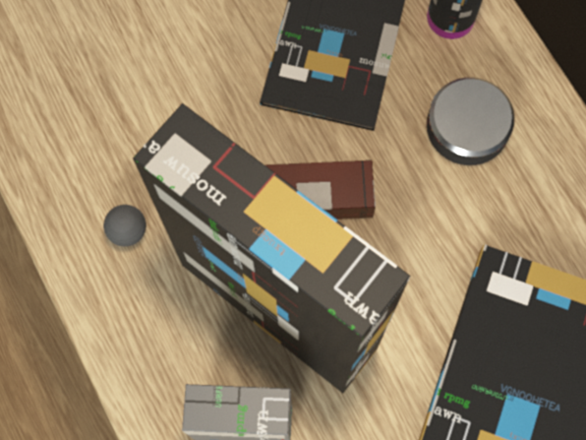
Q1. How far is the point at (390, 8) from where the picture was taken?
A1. 1049 mm

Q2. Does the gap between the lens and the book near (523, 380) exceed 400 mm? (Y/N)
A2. Y

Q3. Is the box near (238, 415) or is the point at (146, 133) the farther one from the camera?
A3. the point at (146, 133)

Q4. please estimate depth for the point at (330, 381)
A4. 932 mm

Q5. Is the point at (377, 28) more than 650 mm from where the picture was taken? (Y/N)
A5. Y

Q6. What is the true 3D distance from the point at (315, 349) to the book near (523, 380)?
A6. 216 mm

